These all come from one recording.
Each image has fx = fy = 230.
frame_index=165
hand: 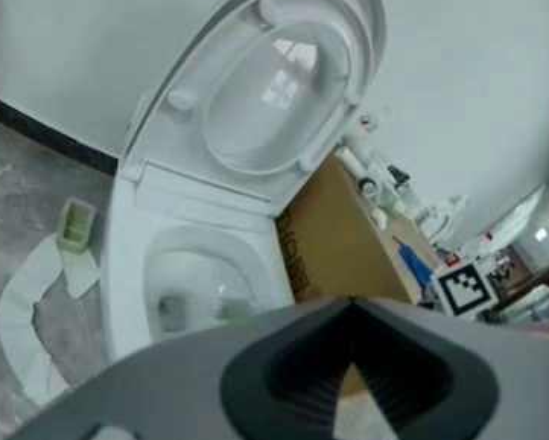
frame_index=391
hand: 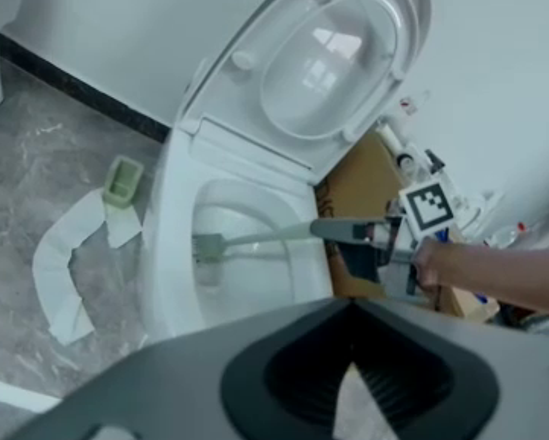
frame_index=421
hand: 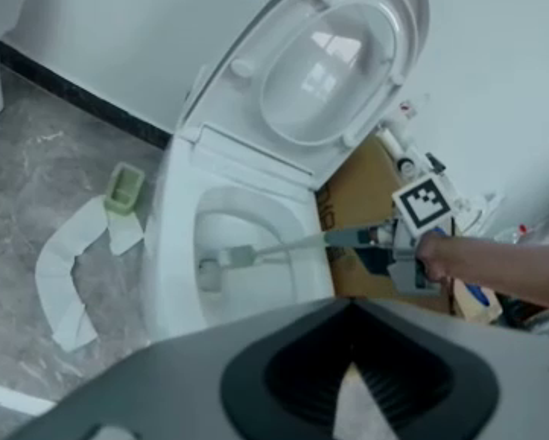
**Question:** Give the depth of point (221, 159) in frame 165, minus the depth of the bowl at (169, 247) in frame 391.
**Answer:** 9.8 centimetres

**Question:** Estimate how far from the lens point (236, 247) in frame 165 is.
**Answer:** 56.7 centimetres

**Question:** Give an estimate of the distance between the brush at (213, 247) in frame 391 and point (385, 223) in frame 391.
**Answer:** 49.3 centimetres

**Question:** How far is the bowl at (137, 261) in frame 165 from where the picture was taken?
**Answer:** 37.0 centimetres

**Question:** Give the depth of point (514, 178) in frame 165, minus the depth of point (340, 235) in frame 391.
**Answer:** 124.1 centimetres

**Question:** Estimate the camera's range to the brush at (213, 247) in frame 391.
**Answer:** 64.9 centimetres

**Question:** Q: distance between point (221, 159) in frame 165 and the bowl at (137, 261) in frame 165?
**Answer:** 22.9 centimetres

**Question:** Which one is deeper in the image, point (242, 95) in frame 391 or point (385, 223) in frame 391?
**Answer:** Point (242, 95) in frame 391

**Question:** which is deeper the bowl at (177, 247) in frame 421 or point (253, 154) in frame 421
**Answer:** Point (253, 154) in frame 421

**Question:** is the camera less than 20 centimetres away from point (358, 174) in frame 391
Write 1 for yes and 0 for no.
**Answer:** 0

